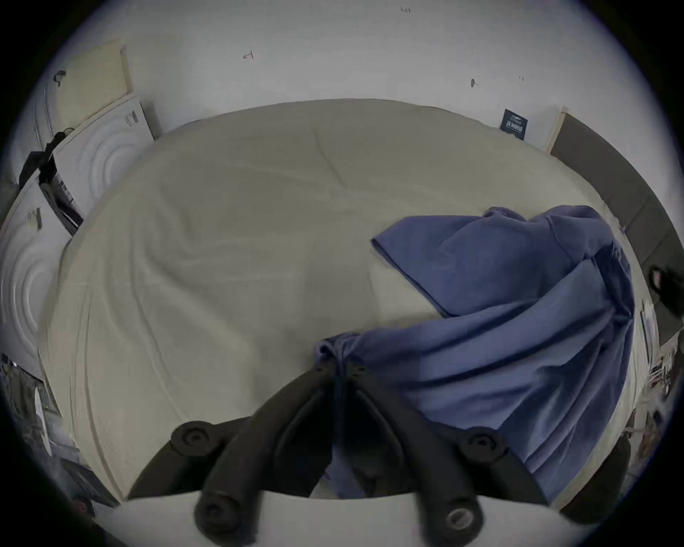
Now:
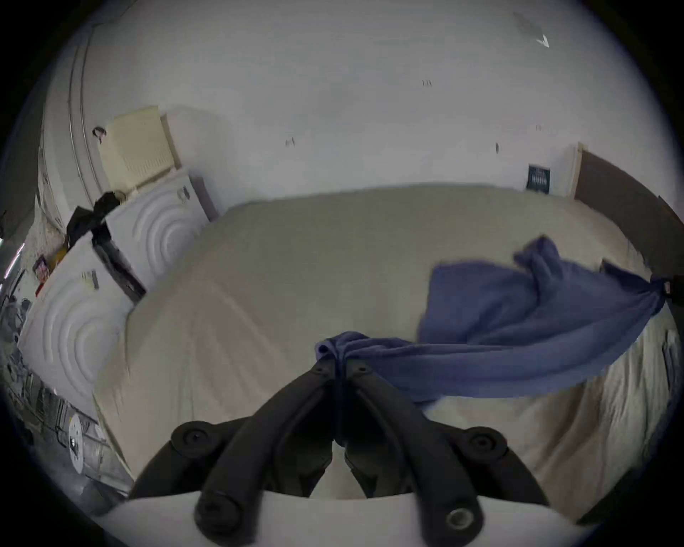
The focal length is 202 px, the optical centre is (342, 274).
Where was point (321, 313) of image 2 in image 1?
[236, 175]
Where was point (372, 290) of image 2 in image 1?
[306, 152]
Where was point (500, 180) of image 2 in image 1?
[474, 117]
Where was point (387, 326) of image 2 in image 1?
[316, 178]
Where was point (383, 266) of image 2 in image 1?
[325, 137]
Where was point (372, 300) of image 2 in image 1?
[303, 160]
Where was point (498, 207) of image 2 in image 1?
[469, 128]
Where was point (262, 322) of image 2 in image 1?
[170, 197]
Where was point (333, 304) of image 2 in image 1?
[254, 166]
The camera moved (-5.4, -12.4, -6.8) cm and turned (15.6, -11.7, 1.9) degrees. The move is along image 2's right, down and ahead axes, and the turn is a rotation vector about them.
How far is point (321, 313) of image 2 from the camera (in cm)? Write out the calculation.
Match in image 1: (236, 175)
Lens distortion: too large to triangulate
Depth ≈ 33.5 cm
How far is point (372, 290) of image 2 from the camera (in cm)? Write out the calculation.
Match in image 1: (306, 152)
Lens distortion: too large to triangulate
Depth ≈ 35.6 cm
